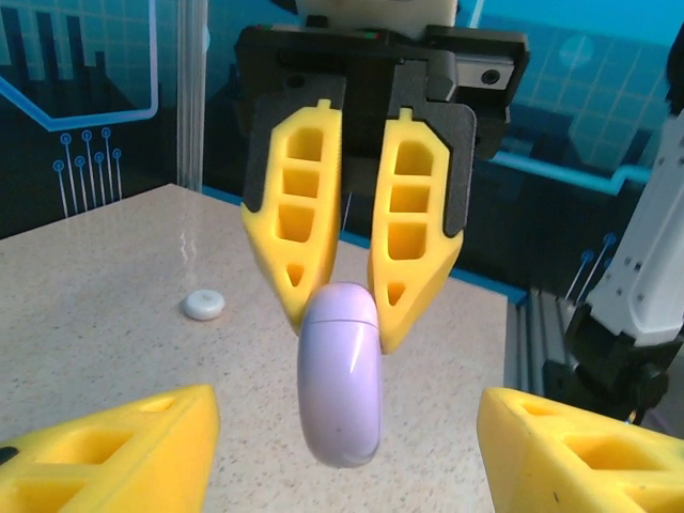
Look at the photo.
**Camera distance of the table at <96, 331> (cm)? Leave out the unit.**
46.2

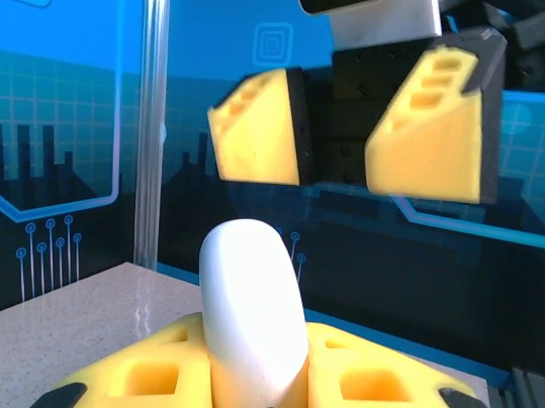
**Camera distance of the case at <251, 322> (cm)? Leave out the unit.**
7.0

